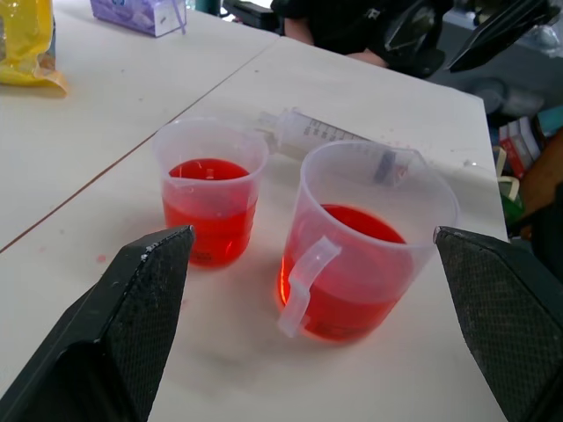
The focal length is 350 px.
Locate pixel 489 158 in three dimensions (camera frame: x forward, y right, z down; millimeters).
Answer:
(471, 286, -77)

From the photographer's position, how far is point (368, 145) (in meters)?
0.227

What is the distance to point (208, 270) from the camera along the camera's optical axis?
0.861 ft

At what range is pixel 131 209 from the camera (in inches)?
11.44

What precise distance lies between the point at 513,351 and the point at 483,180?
42.0cm

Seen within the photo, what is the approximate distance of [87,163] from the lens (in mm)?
322

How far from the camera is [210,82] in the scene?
0.485 meters

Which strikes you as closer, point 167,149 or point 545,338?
point 545,338

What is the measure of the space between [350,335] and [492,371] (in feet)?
0.525

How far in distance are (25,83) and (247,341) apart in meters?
0.377

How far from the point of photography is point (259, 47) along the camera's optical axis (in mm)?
616

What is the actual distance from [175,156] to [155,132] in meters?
0.144

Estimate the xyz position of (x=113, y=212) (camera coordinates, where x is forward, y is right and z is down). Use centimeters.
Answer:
(28.6, -13.7, -0.2)

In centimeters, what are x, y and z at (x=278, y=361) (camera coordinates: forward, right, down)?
(22.3, -0.1, 9.5)

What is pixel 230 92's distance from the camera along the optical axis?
1.546 feet

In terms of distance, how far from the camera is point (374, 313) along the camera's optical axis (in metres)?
0.212

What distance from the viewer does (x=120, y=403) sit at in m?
0.062

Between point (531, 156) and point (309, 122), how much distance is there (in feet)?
4.081

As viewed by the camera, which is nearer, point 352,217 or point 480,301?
point 480,301

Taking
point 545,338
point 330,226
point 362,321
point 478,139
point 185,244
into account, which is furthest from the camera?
point 478,139

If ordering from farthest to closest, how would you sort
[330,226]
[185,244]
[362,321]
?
1. [362,321]
2. [330,226]
3. [185,244]

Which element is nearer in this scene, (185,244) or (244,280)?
(185,244)
